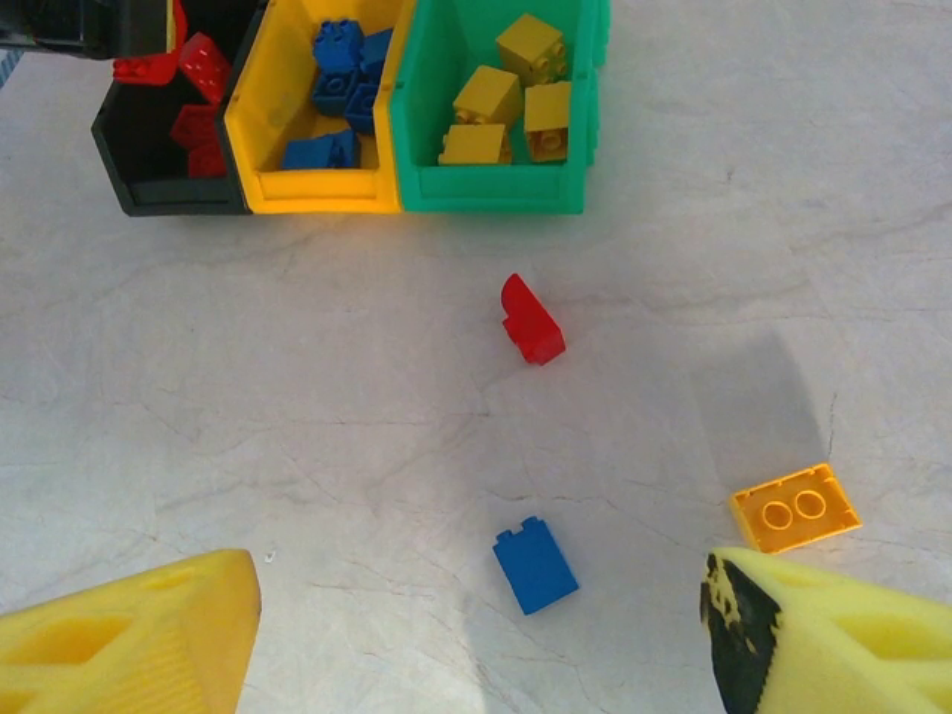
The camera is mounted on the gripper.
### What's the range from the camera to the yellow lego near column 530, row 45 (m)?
Somewhere near 0.409 m.

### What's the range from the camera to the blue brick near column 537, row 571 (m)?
Somewhere near 0.304 m.

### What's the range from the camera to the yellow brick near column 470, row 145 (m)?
Somewhere near 0.389 m.

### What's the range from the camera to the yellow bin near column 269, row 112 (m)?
Somewhere near 0.424 m.

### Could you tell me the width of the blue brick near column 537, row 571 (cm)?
Something like 3.1 cm.

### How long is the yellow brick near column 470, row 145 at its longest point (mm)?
I make the yellow brick near column 470, row 145 about 44 mm.

